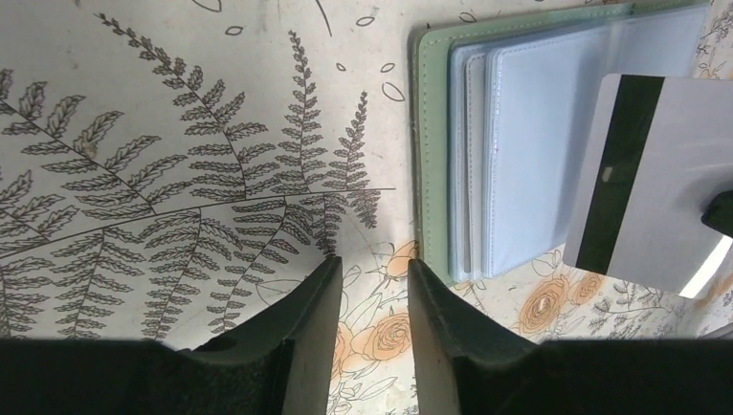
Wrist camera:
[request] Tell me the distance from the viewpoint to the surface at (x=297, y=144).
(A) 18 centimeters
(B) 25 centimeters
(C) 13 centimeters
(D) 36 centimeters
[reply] C
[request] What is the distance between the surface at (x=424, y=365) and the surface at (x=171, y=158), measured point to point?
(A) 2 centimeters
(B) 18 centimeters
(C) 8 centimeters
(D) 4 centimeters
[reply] C
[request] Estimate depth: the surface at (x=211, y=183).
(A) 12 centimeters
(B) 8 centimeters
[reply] A
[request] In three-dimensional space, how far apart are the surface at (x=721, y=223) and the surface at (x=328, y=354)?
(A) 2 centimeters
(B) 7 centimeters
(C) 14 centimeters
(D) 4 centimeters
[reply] C
